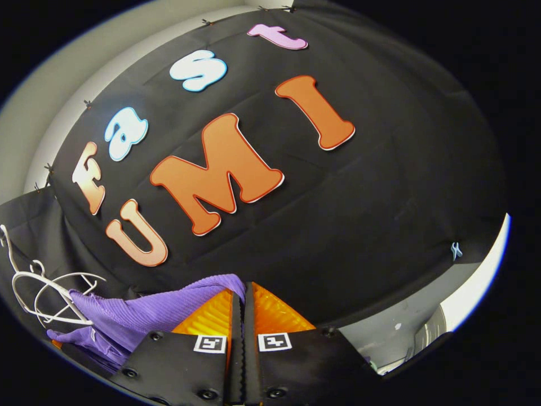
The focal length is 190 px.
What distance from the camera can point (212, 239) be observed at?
0.59 m

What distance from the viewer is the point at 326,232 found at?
61.6cm

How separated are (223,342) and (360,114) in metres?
0.73

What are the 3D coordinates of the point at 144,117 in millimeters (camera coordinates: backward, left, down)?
(-507, 474, -396)

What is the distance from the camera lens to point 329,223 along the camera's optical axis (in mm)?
610

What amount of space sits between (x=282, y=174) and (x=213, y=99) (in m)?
0.39

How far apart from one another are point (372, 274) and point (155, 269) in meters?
1.00

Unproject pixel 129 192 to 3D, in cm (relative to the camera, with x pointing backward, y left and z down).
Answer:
(-52.8, 52.6, -5.2)

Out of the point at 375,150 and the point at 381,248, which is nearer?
the point at 375,150

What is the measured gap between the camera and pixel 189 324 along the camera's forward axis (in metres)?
0.07

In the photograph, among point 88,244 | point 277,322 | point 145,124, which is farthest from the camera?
point 88,244

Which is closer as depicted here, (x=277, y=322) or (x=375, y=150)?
(x=277, y=322)

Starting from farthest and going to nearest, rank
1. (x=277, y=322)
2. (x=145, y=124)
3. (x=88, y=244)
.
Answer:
(x=88, y=244), (x=145, y=124), (x=277, y=322)

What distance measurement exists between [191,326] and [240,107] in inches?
24.73

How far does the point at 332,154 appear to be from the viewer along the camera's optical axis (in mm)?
560

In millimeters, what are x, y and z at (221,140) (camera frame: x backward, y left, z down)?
(-524, 149, -225)

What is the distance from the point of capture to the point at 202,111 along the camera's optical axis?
20.26 inches

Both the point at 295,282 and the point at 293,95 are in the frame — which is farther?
the point at 295,282

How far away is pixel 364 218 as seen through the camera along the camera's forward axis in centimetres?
61.2

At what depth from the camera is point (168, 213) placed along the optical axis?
21.71 inches

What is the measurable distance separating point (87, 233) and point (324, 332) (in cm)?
111.4

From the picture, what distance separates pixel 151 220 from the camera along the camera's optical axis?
0.55 m

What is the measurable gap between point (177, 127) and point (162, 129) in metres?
0.07
